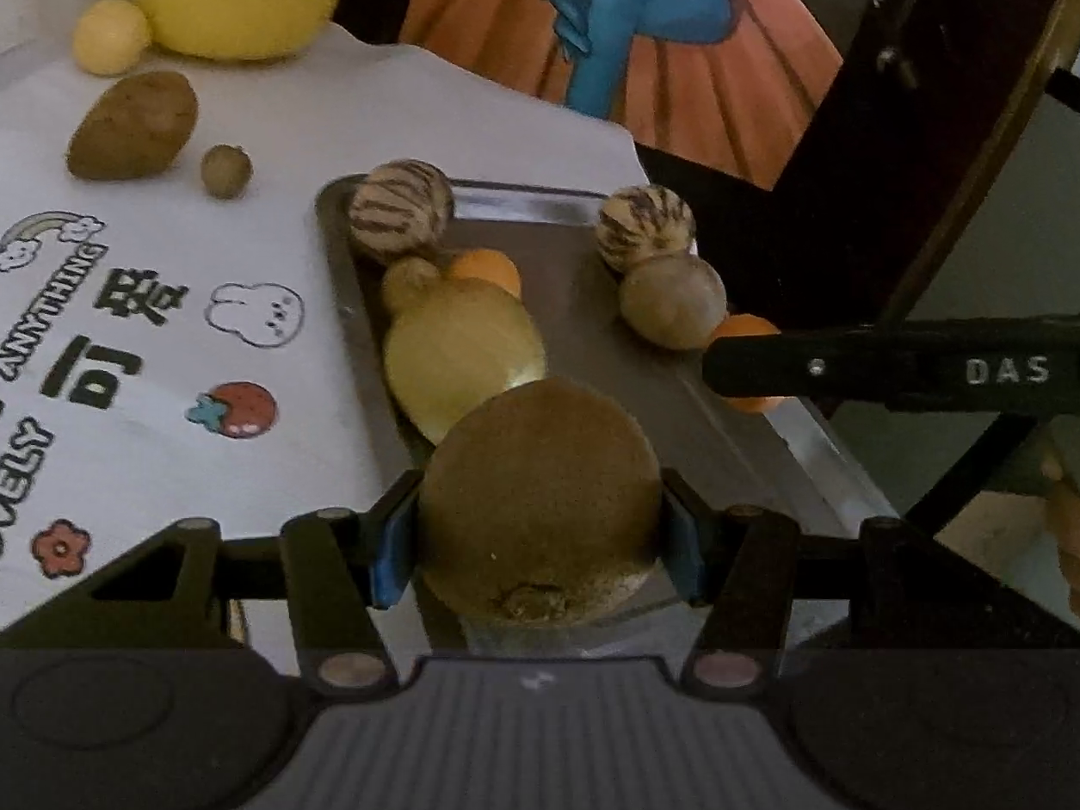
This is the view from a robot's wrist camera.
<question>Does the brown oval fruit @ (540, 500) fit in 0.06 m of space side to side? Reply YES or NO.</question>
<answer>YES</answer>
<question>Which is closer: the yellow bowl @ (211, 3), the metal tray @ (731, 454)?</question>
<answer>the metal tray</answer>
<question>From the yellow bowl @ (211, 3), how far is the metal tray @ (731, 454)?</question>
<answer>approx. 0.437 m</answer>
<question>What depth would a depth sensor at the camera report for the brown oval fruit @ (540, 500)?</question>
<answer>approx. 0.116 m</answer>
